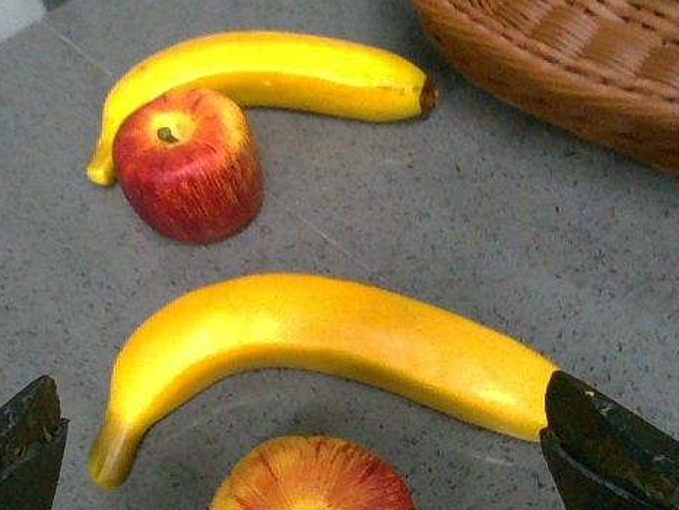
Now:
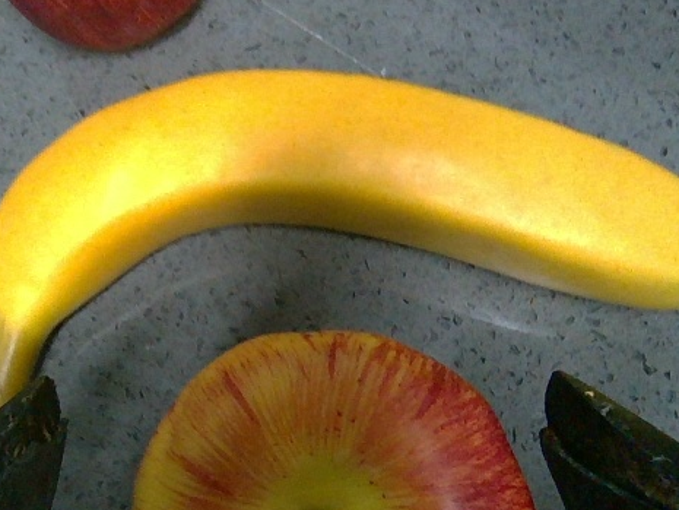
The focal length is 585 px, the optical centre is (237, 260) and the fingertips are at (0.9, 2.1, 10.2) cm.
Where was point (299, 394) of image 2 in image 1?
[299, 466]
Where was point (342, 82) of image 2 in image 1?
[340, 286]
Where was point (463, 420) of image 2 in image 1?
[385, 487]
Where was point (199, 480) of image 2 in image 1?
[244, 507]
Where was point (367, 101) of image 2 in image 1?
[354, 299]
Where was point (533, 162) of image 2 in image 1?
[453, 343]
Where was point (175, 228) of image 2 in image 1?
[232, 367]
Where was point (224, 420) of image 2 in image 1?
[258, 477]
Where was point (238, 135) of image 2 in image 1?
[276, 314]
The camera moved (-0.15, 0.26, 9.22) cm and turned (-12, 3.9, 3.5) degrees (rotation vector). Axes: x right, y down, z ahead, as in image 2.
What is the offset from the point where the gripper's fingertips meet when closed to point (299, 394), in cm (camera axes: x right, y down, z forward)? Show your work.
Same point in image 1: (299, 466)
Lens distortion: small
With the camera's turn undone = (299, 466) rotated by (12, -3.9, -3.5) degrees = (265, 333)
Shift in y = 333 - 394 = -61 px
Pixels from centre = 333 - 260 = 73 px
Depth = (focal length * move down - pixels from centre * move ahead) / shift = (585 * 0.26 - 73 * 9.22) / (-61) = (152.1 - 673.06) / (-61) = -520.96 / (-61) = 8.5 cm
Right of the camera = (x - centre x) * depth / focal length = (299 - 237) * 8.5 / 585 = 0.9 cm
Down from the camera = (y - centre y) * depth / focal length = (394 - 260) * 8.5 / 585 = 1.9 cm
From the fingertips = (right, down, depth) - fingertips = (0.9, 1.9, 8.5) - (0.9, 2.1, 10.2) = (0.0, -0.2, -1.7) cm
Would the fingertips close on that exact spot? yes
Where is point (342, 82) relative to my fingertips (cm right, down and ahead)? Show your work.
Same point in image 1: (340, 286)
Lens distortion: small
With the camera's turn undone = (340, 286) rotated by (12, -3.9, -3.5) degrees = (298, 158)
Shift in y = 158 - 82 = 76 px
Pixels from centre = 158 - 260 = -102 px
Depth = (focal length * move down - pixels from centre * move ahead) / shift = (585 * 0.26 - (-102) * 9.22) / 76 = (152.1 - (-940.44)) / 76 = 1092.54 / 76 = 14.4 cm
Right of the camera = (x - centre x) * depth / focal length = (342 - 237) * 14.4 / 585 = 2.6 cm
Down from the camera = (y - centre y) * depth / focal length = (82 - 260) * 14.4 / 585 = -4.4 cm
From the fingertips = (right, down, depth) - fingertips = (2.6, -4.4, 14.4) - (0.9, 2.1, 10.2) = (1.7, -6.5, 4.2) cm
Would the fingertips close on that exact spot? no
